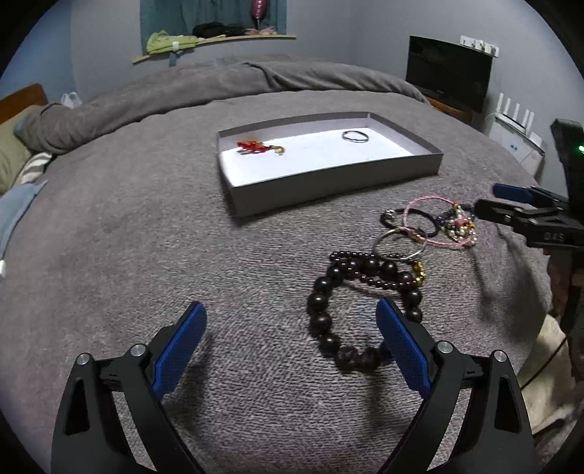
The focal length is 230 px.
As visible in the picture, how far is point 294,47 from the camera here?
5.566 ft

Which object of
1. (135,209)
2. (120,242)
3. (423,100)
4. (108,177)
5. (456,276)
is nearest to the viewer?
(456,276)

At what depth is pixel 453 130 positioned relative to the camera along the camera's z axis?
46.3 centimetres

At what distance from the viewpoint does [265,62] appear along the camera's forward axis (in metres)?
0.652

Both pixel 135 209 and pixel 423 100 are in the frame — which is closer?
pixel 135 209

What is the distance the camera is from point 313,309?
13.9cm

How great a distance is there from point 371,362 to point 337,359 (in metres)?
0.020

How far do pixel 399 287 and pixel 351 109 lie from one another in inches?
20.68

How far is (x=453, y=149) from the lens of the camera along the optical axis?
1.169 ft

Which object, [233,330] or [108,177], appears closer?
[233,330]

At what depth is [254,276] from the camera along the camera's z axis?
0.165 metres

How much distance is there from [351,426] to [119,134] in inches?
32.16

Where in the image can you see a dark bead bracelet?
(324,316)

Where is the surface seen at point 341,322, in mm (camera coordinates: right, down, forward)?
(32, 52, 136)

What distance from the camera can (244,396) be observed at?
104 millimetres

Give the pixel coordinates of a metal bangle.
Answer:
[400,245]

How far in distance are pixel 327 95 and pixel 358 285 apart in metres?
0.689

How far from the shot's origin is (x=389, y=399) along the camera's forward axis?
9.9 centimetres

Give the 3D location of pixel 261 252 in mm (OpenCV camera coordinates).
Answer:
(-25, 9, 182)
